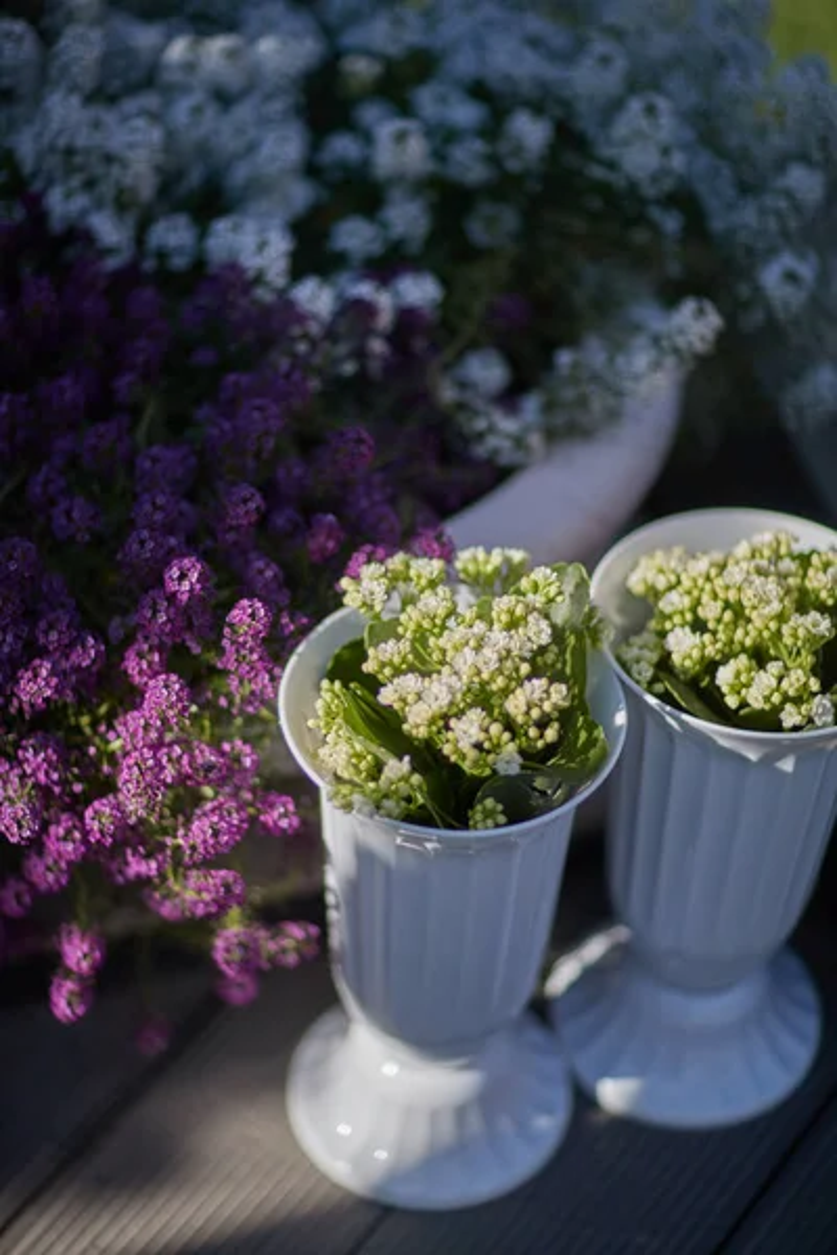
Of the two, the white wildflower bouquet at (x=461, y=691) and the purple flower cluster at (x=258, y=954), the farther is the purple flower cluster.
The breadth of the vase rim at (x=453, y=833) is about 10.4 centimeters.
The span of the vase pedestal foot at (x=427, y=1113) along its longest direction is 10.7 centimeters.
To fit around the white wildflower bouquet at (x=461, y=691), the fingers should spread 10.6 centimeters.
The maximum extent of the white ceramic vase at (x=432, y=988) is roughly 21.4 centimeters.
The white ceramic vase at (x=432, y=988) lies at roughly 71.8 centimeters from the camera.
